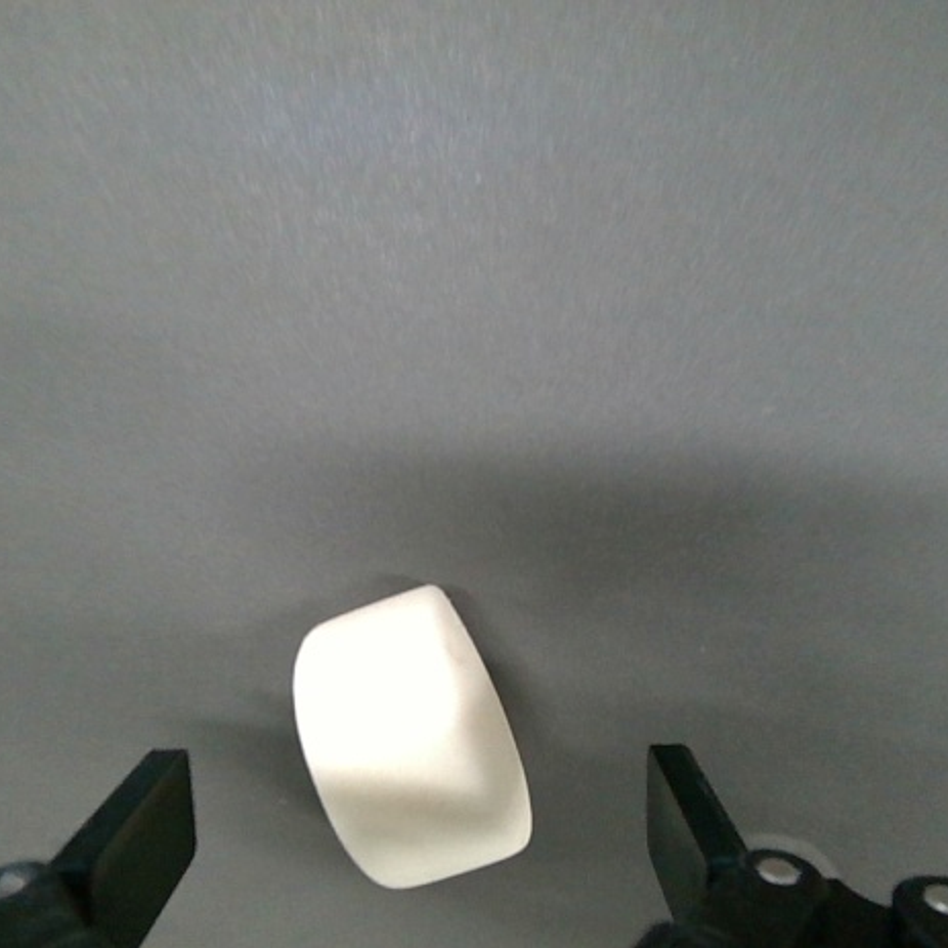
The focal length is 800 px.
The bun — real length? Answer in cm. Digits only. 5.8
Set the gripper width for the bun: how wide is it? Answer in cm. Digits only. 4.1
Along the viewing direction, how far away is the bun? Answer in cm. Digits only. 15.4
